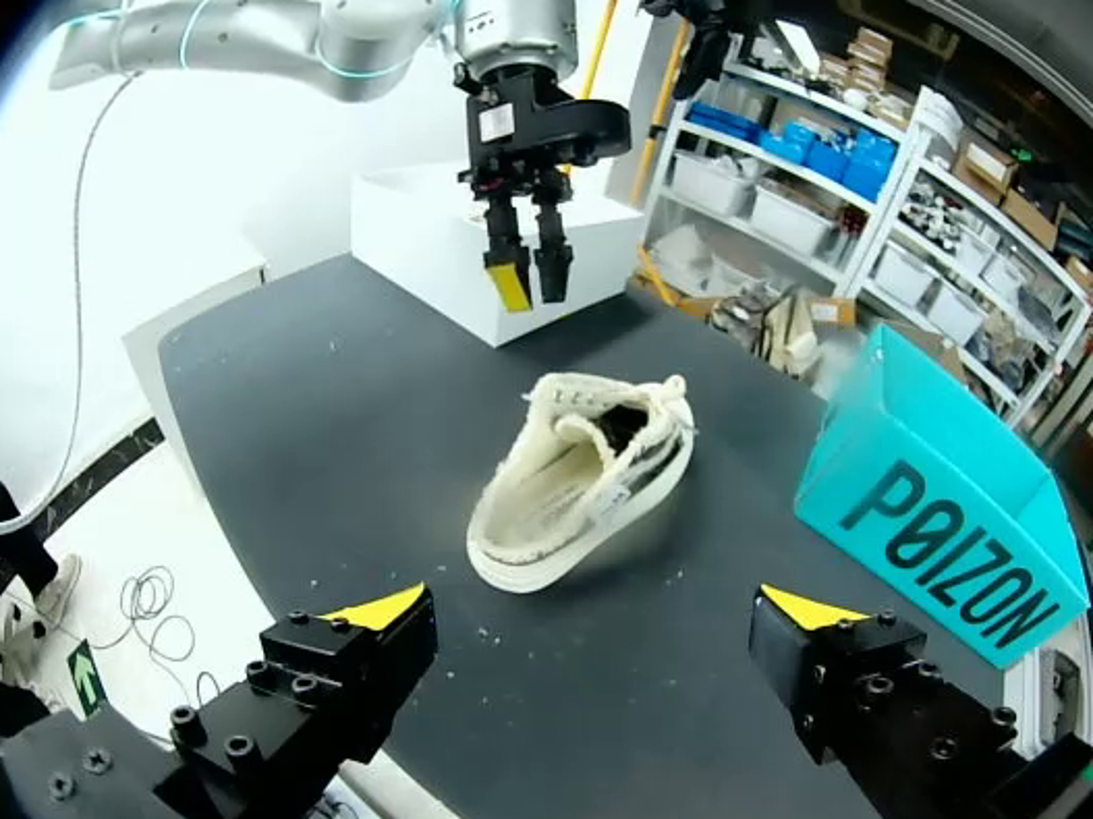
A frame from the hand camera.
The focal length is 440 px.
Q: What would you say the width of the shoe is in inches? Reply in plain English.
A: Something like 4.9 inches.
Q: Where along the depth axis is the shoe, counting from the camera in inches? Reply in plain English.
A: It's roughly 14.0 inches from the lens.
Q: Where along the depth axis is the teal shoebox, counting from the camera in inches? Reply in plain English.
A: Roughly 12.1 inches from the viewpoint.
